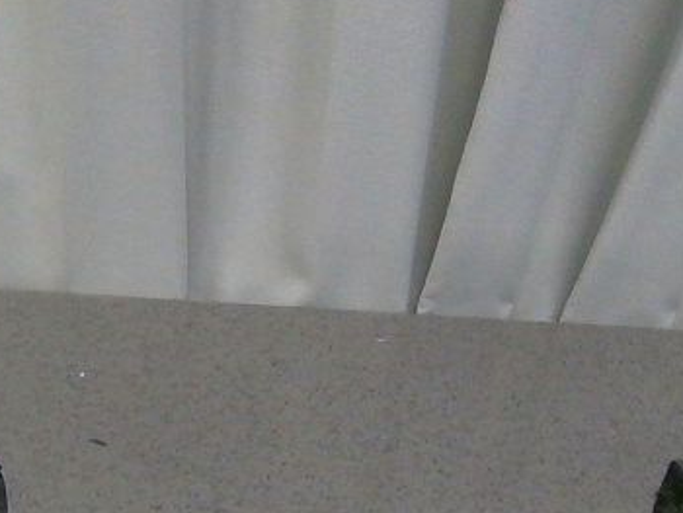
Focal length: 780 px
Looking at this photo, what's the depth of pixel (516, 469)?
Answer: around 52.1 centimeters
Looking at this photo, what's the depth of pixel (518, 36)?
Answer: around 56.5 centimeters
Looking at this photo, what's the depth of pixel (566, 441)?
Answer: around 55.4 centimeters
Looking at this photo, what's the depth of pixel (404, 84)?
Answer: around 57.9 centimeters
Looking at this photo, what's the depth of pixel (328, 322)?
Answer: around 65.2 centimeters
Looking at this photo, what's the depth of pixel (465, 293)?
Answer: around 67.2 centimeters
